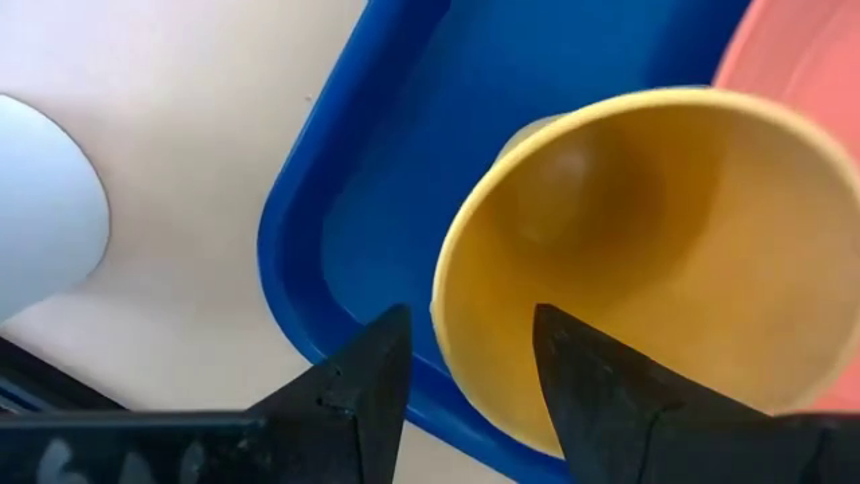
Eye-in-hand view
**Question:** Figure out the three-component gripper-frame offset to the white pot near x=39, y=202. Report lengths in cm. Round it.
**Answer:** 19 centimetres to the left, 1 centimetre up and 9 centimetres forward

